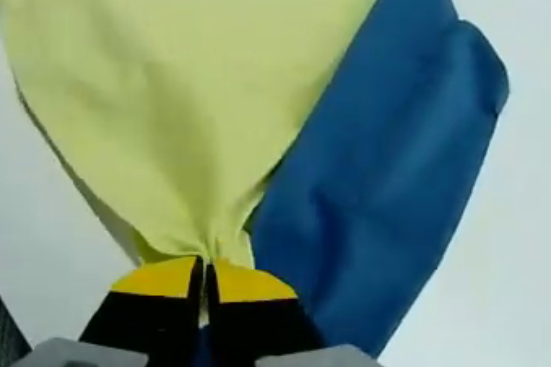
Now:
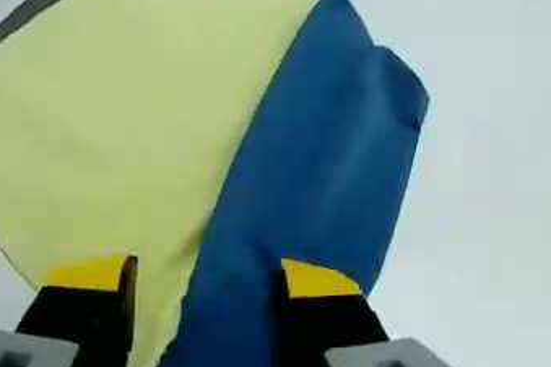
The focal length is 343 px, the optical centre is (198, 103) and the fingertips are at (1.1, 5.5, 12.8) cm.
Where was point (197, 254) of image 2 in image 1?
[263, 194]
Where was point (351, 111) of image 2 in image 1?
[436, 82]
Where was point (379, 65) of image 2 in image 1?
[466, 42]
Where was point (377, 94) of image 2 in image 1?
[462, 72]
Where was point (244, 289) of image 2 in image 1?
[305, 249]
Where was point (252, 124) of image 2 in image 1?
[338, 70]
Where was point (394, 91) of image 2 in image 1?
[478, 72]
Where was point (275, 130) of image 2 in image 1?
[358, 83]
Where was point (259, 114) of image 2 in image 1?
[345, 61]
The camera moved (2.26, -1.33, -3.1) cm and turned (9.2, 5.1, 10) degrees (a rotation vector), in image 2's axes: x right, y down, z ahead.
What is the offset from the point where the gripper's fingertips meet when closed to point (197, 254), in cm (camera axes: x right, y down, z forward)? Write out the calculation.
Same point in image 1: (263, 194)
Lens distortion: small
With the camera's turn undone = (263, 194) rotated by (-9.2, -5.1, -10) degrees = (255, 243)
Disparity in x = 255 - 197 = 58 px
Pixels from centre = 255 - 198 = 57 px
Depth = (focal length × move right - pixels from centre × move ahead) / disparity = (343 × 2.26 - 57 × (-3.1)) / 58 = (775.18 - (-176.7)) / 58 = 951.88 / 58 = 16.4 cm
Right of the camera ≈ 0.0 cm
Down from the camera ≈ 7.7 cm
Offset = (right, down, depth) - fingertips = (0.0, 7.7, 16.4) - (1.1, 5.5, 12.8) = (-1.1, 2.2, 3.6) cm
Between the fingers? no
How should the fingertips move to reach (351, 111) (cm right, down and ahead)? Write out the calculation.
Same point in image 1: (436, 82)
Lens distortion: too large to triangulate
Depth by eye ≈ 22.0 cm
Right of the camera ≈ 10.6 cm
Down from the camera ≈ 0.5 cm
Offset = (right, down, depth) - fingertips = (10.6, 0.5, 22.0) - (1.1, 5.5, 12.8) = (9.5, -5.0, 9.2) cm
Between the fingers? no
